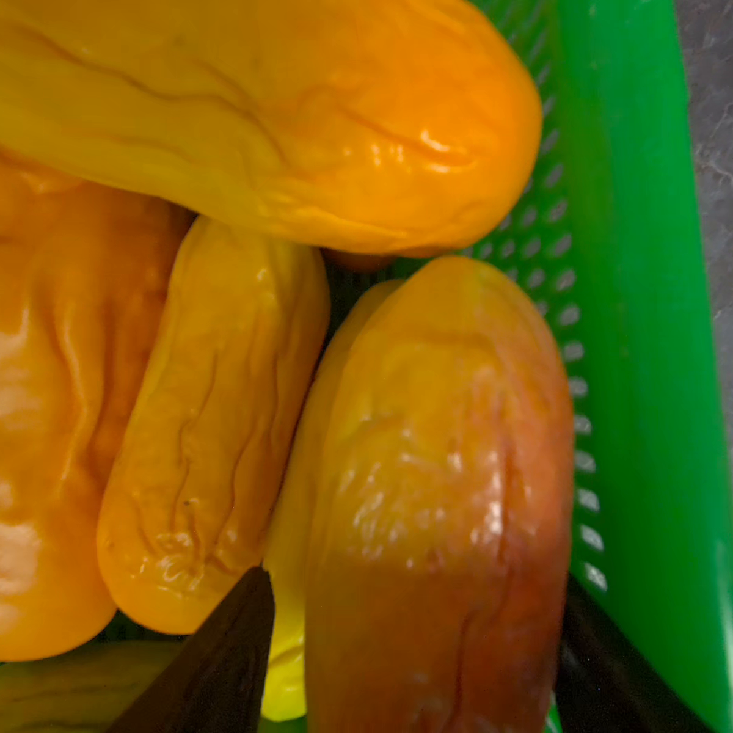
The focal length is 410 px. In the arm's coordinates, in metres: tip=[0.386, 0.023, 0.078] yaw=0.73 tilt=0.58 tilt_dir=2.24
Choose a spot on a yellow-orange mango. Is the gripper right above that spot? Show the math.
Yellow-orange mango: at (335, 123)
Spot straight below the gripper: (409, 593)
Offset right in the picture ~ -0.014 m
Offset up in the picture ~ 0.085 m
Picture right, in the arm's axes = (cos(yaw), sin(yaw)) = (cos(0.73), sin(0.73)) = (0.745, 0.667)
Picture up, in the arm's axes = (-sin(yaw), cos(yaw)) = (-0.667, 0.745)
Move = offset right * picture right + offset up * picture up = -0.014 * (0.745, 0.667) + 0.085 * (-0.667, 0.745) = (-0.067, 0.054) m
New position = tip + move = (0.386, 0.023) + (-0.067, 0.054) = (0.319, 0.077) m
Length of the move = sqrt((-0.067)**2 + 0.054**2) = 0.086 m
Lined up (within 0.02 m)? 0.086 >= 0.02, so no
